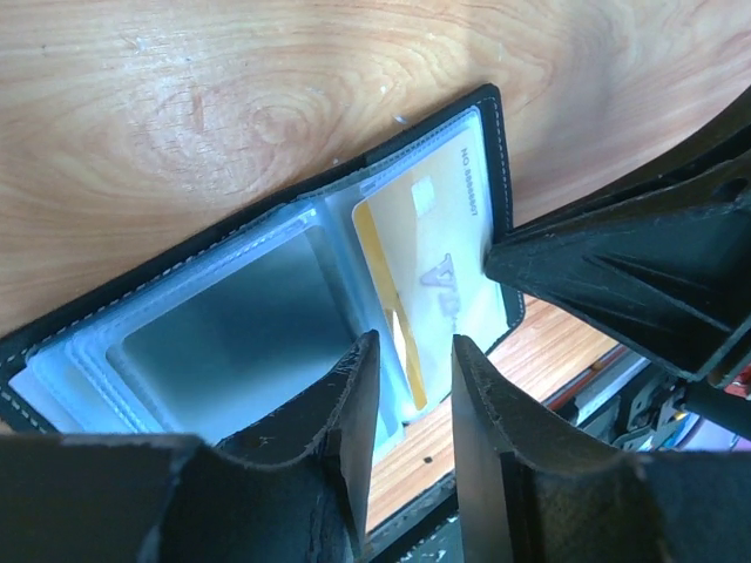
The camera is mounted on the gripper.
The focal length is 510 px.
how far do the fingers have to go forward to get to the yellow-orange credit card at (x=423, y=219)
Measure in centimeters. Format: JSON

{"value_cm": 3.3}

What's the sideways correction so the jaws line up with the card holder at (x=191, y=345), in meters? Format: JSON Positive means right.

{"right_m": -0.053}

